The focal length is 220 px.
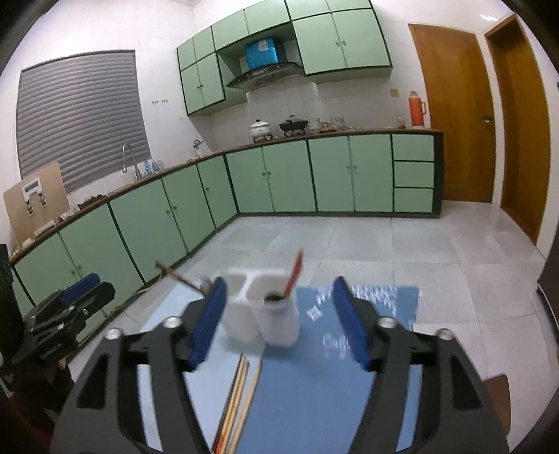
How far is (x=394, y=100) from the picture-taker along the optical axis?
166.5 cm

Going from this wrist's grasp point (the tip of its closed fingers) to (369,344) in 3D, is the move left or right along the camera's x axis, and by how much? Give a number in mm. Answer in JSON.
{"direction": "right", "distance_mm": 32}

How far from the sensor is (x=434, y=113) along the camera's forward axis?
1.529 meters

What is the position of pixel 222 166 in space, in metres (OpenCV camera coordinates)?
(-0.617, -0.662, 2.178)

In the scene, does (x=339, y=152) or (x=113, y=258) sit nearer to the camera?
(x=113, y=258)

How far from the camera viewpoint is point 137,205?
4.294ft

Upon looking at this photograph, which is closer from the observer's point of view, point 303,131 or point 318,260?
point 318,260

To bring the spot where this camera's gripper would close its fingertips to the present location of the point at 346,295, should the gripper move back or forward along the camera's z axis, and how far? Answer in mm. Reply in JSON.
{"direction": "back", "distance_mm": 29}

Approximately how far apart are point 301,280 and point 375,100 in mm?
1904

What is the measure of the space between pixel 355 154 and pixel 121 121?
2.251 meters

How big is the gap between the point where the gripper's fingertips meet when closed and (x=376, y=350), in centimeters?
7.5

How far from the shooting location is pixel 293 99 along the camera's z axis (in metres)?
2.094

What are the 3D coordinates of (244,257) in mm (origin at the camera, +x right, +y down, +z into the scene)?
(-278, 226, 1640)

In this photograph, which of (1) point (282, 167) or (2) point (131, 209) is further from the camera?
(1) point (282, 167)

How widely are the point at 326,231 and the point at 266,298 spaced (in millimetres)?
1536

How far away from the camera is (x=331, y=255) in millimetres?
1440

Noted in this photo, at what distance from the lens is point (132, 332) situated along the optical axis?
100.3 cm

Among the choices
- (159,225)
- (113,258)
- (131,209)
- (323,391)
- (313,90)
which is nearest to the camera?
(323,391)

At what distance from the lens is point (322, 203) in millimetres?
1989

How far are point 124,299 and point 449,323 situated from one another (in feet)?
6.636

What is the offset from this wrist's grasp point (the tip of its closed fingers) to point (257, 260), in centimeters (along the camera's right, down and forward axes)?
(-17.1, 20.0, 144.3)

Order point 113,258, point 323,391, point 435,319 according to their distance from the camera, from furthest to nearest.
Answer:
point 113,258, point 435,319, point 323,391

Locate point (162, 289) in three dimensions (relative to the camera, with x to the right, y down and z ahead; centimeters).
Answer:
(-89.4, 46.4, 139.9)

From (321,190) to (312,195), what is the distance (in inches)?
4.18

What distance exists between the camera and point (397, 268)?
45.98 inches

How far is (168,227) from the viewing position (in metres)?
1.563

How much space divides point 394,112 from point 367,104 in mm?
305
